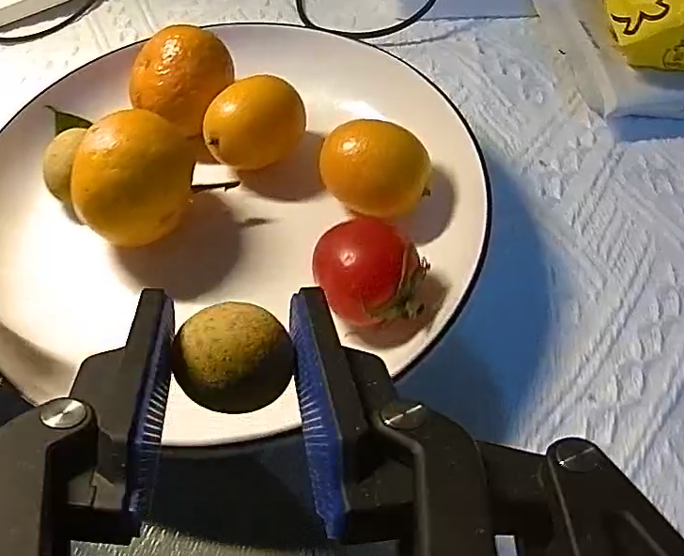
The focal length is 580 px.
camera-to-pixel x=616, y=13 minus camera-to-pixel x=108, y=364?
130 millimeters
camera-to-pixel x=166, y=80 minus camera-to-pixel x=225, y=344?
82 millimeters
camera-to-pixel x=326, y=7 minus camera-to-pixel x=648, y=117?
55 millimeters
What's the depth to pixel x=667, y=85?
217 millimeters
Give an estimate of the distance between pixel x=166, y=80 and pixel x=616, y=13.
199 millimeters
